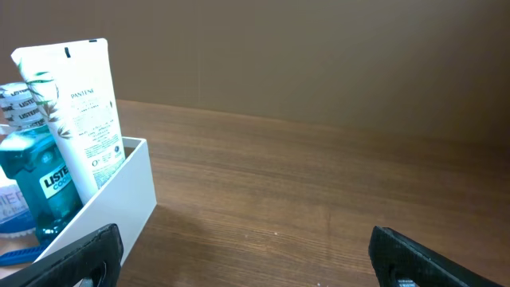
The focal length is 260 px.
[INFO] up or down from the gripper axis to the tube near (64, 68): up
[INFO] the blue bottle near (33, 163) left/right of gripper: left
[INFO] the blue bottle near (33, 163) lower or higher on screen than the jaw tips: higher
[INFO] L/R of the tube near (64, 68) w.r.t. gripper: left
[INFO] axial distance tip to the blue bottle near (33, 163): 12cm
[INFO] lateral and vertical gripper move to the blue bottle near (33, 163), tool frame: 19cm to the left; 4cm down
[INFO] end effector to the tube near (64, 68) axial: 14cm
